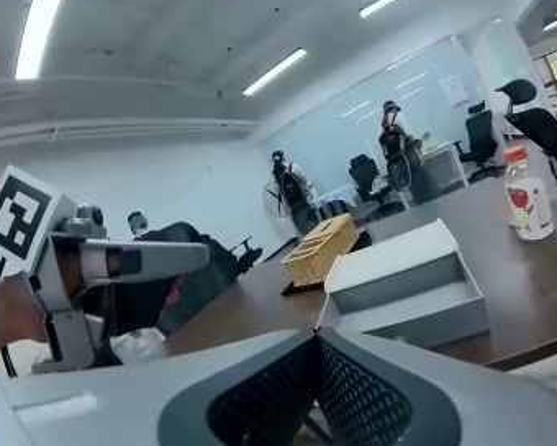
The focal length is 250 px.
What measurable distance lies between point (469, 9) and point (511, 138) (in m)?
2.335

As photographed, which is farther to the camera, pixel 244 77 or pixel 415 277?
pixel 244 77

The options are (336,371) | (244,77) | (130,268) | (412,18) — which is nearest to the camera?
(336,371)

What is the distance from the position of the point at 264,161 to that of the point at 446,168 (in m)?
3.701

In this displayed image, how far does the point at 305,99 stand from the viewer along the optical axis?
4.381 m

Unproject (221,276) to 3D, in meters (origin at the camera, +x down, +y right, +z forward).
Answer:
(0.260, -0.279, 1.208)

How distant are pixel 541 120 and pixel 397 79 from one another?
10.600 feet

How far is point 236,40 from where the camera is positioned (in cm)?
343.6

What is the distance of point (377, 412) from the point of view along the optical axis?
6.1 cm

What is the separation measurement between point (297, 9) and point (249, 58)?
121.5cm

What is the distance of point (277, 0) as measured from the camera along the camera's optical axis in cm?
285.0

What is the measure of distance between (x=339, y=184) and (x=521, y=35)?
13.997 ft

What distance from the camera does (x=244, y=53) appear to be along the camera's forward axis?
379.2 centimetres

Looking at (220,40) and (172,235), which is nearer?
(172,235)

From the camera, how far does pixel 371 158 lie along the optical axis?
13.188 ft

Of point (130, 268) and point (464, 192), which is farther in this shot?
point (464, 192)

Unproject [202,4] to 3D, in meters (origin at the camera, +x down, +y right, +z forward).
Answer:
(-2.829, -1.111, 2.578)

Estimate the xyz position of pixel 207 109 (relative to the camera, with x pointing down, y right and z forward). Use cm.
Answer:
(-207.0, -135.6, 430.3)

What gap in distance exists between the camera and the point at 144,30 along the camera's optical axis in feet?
8.677

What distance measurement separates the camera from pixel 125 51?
9.345ft

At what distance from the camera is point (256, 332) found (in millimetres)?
586

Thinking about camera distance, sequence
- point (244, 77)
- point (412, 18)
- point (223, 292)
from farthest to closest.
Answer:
point (244, 77) > point (412, 18) > point (223, 292)

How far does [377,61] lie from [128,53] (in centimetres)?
389.3
